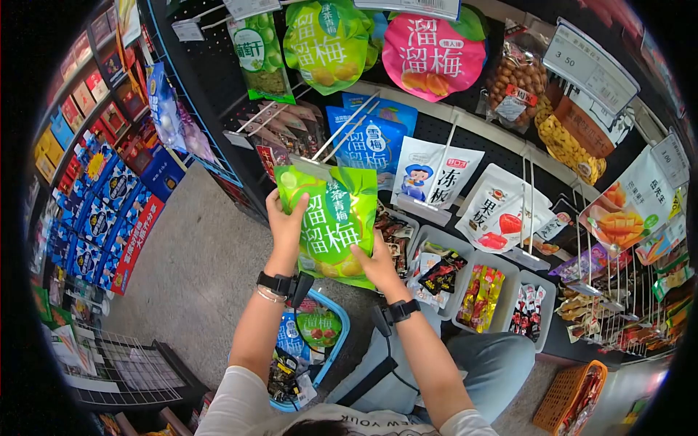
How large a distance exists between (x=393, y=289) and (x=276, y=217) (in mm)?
244

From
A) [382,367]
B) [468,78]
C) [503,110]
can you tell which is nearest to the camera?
[468,78]

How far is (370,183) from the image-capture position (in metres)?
0.363

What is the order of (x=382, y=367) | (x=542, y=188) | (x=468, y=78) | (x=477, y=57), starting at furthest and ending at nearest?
1. (x=542, y=188)
2. (x=382, y=367)
3. (x=468, y=78)
4. (x=477, y=57)

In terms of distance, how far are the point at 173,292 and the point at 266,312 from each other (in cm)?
112.2

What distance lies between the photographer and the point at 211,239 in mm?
1050

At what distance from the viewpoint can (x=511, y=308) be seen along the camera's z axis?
2.248 feet

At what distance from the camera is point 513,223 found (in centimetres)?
42.7

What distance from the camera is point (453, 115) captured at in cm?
43.5

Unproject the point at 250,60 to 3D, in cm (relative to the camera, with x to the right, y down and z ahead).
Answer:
(-22.7, -31.2, 31.8)

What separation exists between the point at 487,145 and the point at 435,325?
461 millimetres

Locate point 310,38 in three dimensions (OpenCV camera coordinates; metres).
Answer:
(-0.076, -0.251, 0.232)

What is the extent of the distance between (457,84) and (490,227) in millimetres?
333

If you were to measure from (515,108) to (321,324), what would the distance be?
2.640 ft

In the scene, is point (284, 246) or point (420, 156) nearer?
point (284, 246)

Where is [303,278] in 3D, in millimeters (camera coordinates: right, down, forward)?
(-115, 112, 398)

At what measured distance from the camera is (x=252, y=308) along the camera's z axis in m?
0.325

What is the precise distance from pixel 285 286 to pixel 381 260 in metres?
0.177

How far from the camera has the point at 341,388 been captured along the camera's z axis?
1.480 ft

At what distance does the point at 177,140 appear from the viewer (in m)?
0.324

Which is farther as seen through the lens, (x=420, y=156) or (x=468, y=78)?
(x=420, y=156)

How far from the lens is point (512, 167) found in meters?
0.488
